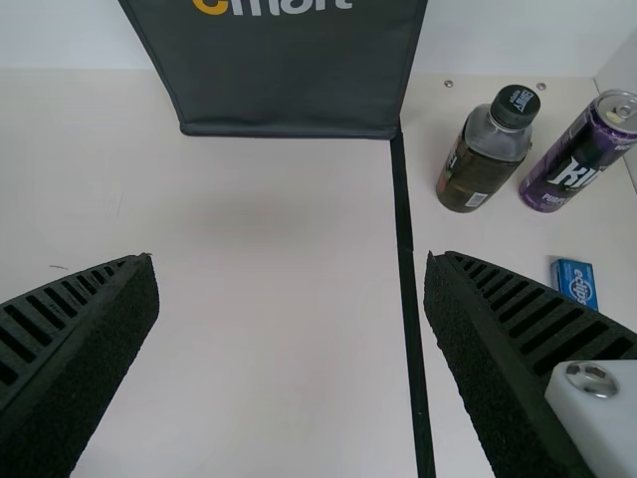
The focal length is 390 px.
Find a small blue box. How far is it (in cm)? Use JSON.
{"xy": [571, 276], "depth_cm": 43.9}
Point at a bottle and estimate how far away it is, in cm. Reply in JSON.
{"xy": [492, 144], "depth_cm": 38.2}
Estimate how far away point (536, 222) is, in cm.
49.0
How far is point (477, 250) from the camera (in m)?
0.47
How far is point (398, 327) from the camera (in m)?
0.43
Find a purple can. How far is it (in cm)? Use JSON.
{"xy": [602, 133], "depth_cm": 37.3}
